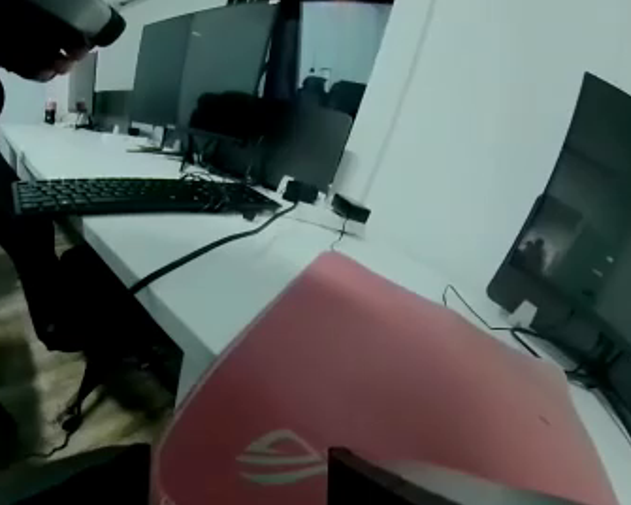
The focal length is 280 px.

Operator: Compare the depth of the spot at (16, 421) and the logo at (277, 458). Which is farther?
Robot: The spot at (16, 421)
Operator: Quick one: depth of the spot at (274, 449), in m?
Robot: 0.121 m
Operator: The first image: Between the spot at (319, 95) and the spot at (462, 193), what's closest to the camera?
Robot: The spot at (462, 193)
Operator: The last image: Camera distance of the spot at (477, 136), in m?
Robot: 0.679 m
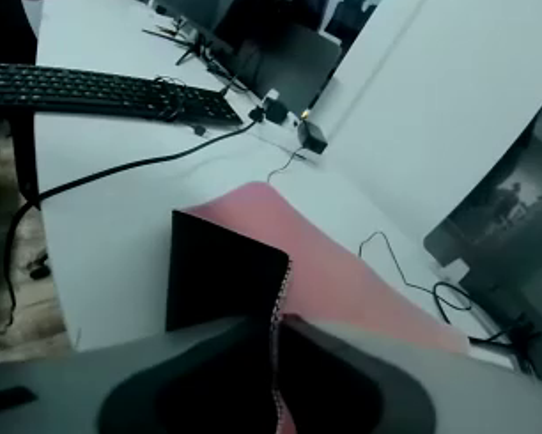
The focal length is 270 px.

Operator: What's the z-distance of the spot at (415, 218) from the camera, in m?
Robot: 0.626 m
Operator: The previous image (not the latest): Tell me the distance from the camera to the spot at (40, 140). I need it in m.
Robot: 0.767 m
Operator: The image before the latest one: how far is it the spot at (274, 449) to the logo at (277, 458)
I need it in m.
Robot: 0.005 m
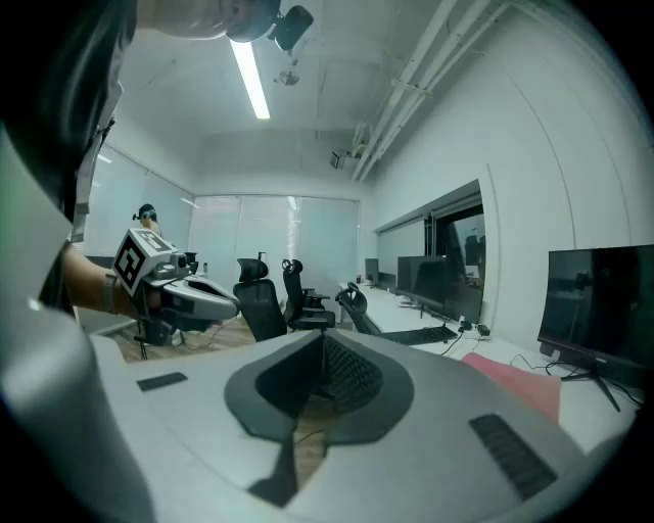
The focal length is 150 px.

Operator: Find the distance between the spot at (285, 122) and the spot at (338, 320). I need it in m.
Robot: 3.953 m
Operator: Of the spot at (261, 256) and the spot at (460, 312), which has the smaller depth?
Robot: The spot at (460, 312)
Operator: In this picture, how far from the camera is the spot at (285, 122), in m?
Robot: 2.378 m
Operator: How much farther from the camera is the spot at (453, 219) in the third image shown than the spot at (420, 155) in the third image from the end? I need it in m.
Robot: 0.561 m
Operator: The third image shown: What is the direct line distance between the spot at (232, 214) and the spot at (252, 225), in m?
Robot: 0.497 m
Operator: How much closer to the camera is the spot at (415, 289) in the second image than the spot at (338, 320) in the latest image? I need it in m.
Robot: 2.360 m
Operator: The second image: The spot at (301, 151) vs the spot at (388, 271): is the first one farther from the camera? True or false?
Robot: True
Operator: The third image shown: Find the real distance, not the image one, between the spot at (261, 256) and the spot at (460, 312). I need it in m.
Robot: 2.593 m
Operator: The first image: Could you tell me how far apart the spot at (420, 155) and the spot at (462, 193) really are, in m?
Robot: 0.136 m
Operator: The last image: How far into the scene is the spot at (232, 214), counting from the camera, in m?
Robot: 2.676 m
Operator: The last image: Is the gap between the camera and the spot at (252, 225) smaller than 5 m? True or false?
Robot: True
